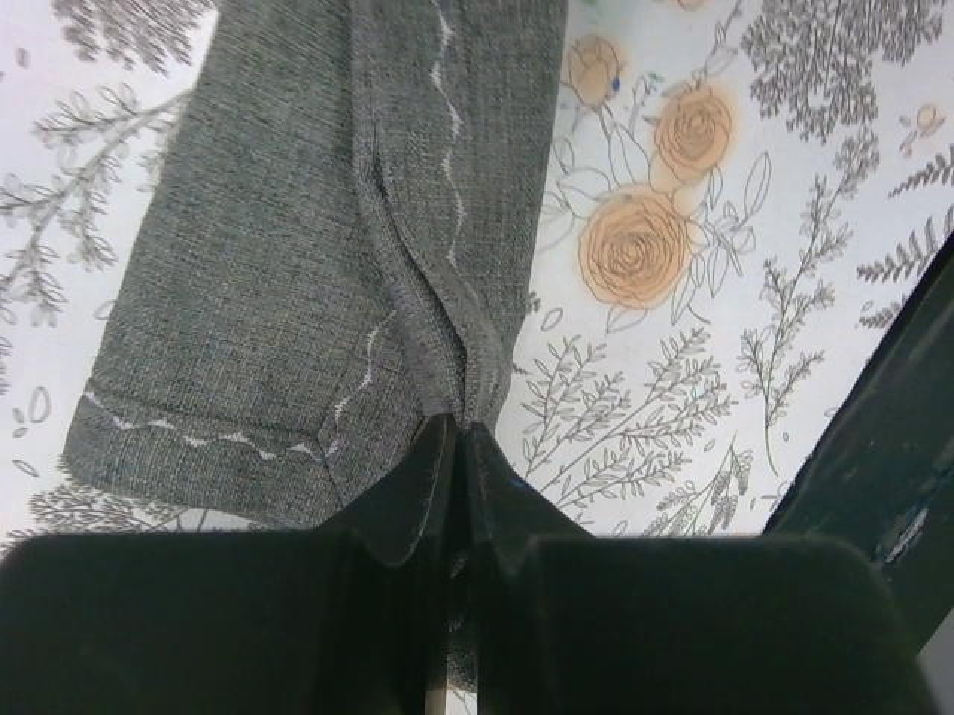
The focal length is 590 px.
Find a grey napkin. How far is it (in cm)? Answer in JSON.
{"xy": [322, 294], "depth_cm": 17.0}
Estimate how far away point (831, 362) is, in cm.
22.4
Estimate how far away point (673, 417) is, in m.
0.216
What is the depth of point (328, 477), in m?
0.180
